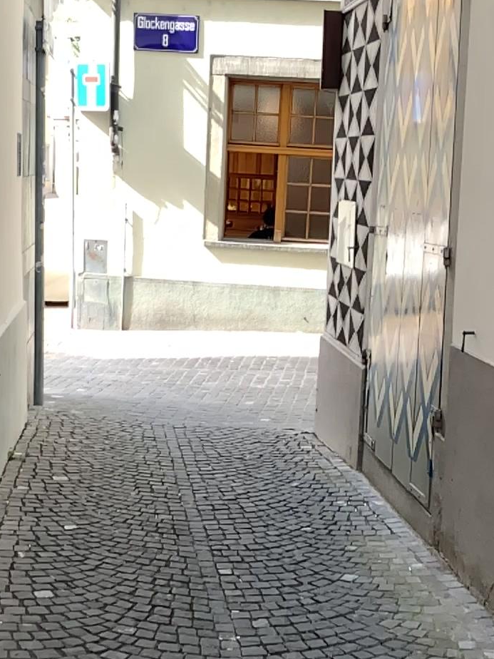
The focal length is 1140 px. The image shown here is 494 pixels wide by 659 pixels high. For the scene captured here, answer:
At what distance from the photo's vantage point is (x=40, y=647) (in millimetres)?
3889

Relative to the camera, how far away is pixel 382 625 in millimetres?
4302

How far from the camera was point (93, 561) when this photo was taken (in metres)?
4.85

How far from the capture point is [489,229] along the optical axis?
4485mm
